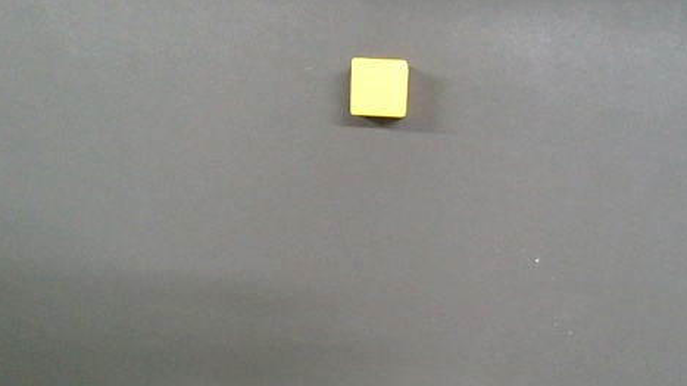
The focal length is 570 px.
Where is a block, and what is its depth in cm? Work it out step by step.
Pixel: (377, 89)
Endpoints: (378, 120), (381, 58)
Size in the image = sqrt((381 - 378)^2 + (120 - 58)^2) = 62 px
Physical size: about 5.4 cm
Depth = focal length * physical size / size in the image = 570 * 5.4 / 62 = 49.6 cm
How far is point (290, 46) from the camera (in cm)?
55.7
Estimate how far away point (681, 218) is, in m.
0.569
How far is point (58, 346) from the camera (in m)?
0.631
